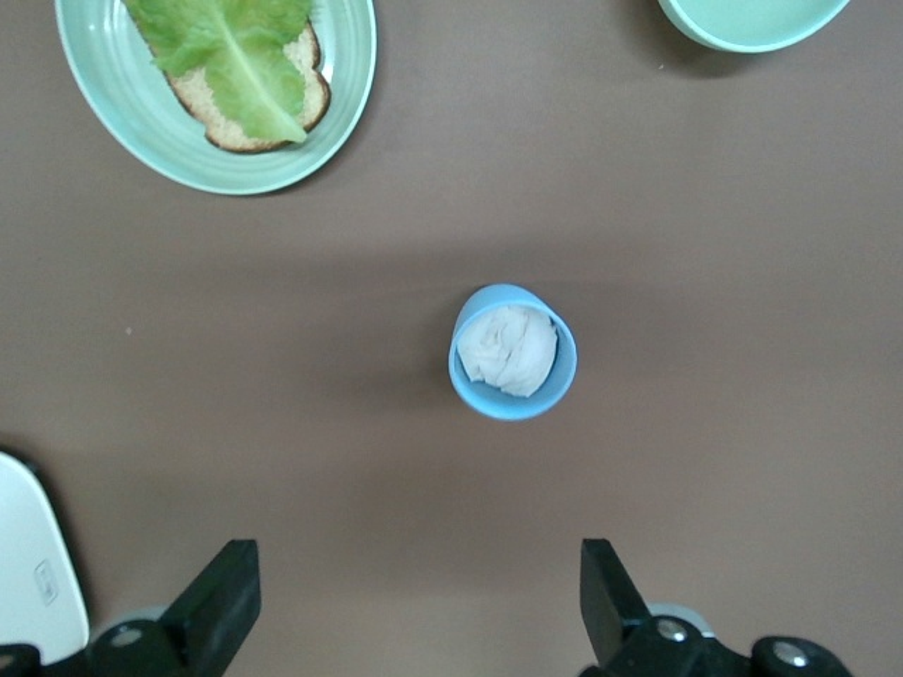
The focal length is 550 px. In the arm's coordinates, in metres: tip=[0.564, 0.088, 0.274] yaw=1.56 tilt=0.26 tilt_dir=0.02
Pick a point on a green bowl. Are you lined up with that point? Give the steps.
Green bowl: pixel (720, 24)
Spot straight below the gripper: (438, 302)
Gap right in the picture ~ 0.188 m
Gap up in the picture ~ 0.187 m
Picture right, in the arm's axes = (cos(yaw), sin(yaw)) = (cos(1.56), sin(1.56)) = (0.011, 1.000)
Picture up, in the arm's axes = (-sin(yaw), cos(yaw)) = (-1.000, 0.011)
Move = gap right * picture right + gap up * picture up = 0.188 * (0.011, 1.000) + 0.187 * (-1.000, 0.011) = (-0.185, 0.190) m
Target = tip + move = (0.564, 0.088) + (-0.185, 0.190) = (0.379, 0.278) m
Distance to move = sqrt((-0.185)**2 + 0.190**2) = 0.265 m
Lined up (within 0.02 m)? 0.265 >= 0.02, so no
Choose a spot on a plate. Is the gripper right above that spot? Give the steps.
Plate: pixel (127, 90)
Spot straight below the gripper: (438, 302)
Gap right in the picture ~ -0.206 m
Gap up in the picture ~ 0.157 m
Picture right, in the arm's axes = (cos(yaw), sin(yaw)) = (cos(1.56), sin(1.56)) = (0.011, 1.000)
Picture up, in the arm's axes = (-sin(yaw), cos(yaw)) = (-1.000, 0.011)
Move = gap right * picture right + gap up * picture up = -0.206 * (0.011, 1.000) + 0.157 * (-1.000, 0.011) = (-0.159, -0.204) m
Target = tip + move = (0.564, 0.088) + (-0.159, -0.204) = (0.405, -0.116) m
Distance to move = sqrt((-0.159)**2 + (-0.204)**2) = 0.259 m
Lined up (within 0.02 m)? 0.259 >= 0.02, so no
